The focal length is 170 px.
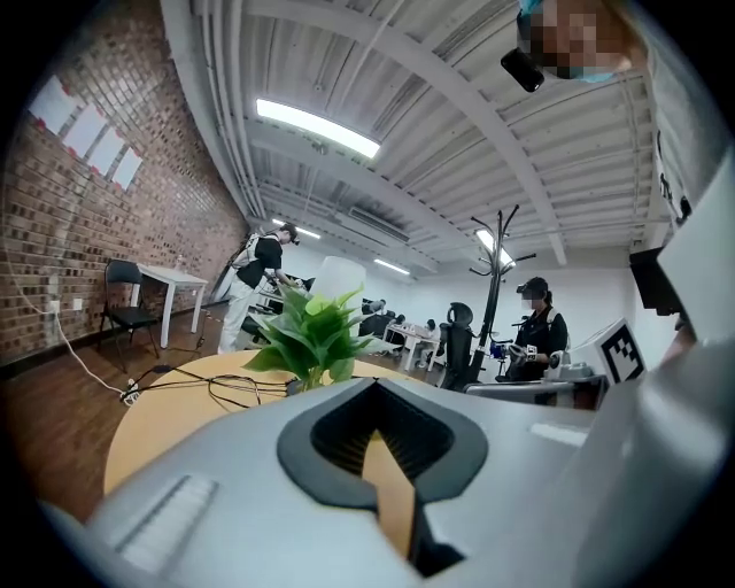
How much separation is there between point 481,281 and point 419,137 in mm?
3609

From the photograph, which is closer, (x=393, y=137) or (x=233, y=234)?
(x=393, y=137)

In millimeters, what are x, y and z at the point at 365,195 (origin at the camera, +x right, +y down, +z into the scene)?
(-157, -1833, 3018)

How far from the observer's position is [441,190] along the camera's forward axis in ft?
7.813

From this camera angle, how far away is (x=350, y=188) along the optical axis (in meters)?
2.887

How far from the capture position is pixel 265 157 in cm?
231.5

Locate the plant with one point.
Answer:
(309, 334)

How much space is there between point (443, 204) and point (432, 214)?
0.276 m

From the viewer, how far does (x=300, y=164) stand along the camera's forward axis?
2.450 m

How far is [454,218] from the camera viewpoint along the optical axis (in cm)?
299.8

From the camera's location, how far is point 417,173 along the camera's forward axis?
2.201 m

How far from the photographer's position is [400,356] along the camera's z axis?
4.740 meters

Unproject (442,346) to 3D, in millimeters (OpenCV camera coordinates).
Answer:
(1728, 1344, 4117)

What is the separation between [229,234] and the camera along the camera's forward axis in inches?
126.60

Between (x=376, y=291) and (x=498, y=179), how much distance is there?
4.307 meters

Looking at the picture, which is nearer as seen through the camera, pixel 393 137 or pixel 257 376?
pixel 257 376

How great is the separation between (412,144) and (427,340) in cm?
366.4
